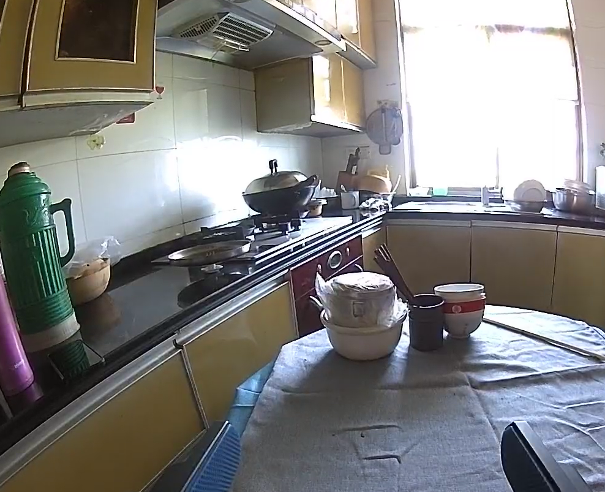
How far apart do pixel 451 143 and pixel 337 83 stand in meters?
0.85

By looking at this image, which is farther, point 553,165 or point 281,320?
point 553,165

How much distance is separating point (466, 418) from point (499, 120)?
2.14 metres

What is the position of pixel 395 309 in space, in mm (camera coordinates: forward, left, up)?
(750, -191, -130)

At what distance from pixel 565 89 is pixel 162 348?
2.51m

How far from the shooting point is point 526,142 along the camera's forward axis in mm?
2014

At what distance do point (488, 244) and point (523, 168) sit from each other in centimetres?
79.9

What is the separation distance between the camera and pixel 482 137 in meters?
2.14

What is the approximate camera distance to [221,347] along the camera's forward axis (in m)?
0.78

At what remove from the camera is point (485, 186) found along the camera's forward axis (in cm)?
215.1

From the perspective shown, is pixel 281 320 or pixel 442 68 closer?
pixel 281 320

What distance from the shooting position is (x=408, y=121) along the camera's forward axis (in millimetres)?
2316

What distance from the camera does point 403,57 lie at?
87.84 inches

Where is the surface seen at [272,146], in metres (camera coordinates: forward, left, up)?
(2.038, 0.175, 0.556)

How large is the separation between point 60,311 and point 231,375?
1.336ft

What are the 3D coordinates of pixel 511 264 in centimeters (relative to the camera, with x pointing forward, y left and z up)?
(161.4, -99.8, -5.7)

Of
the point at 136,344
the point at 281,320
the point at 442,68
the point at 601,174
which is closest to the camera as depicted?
the point at 136,344

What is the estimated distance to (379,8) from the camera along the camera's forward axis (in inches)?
85.54

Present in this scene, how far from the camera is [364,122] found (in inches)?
93.45

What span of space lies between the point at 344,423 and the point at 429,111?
2.21 m

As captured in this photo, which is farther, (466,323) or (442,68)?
(442,68)

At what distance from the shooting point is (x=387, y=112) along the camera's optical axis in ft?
7.56

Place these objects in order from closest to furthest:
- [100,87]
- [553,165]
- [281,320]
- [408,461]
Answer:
[408,461], [100,87], [281,320], [553,165]
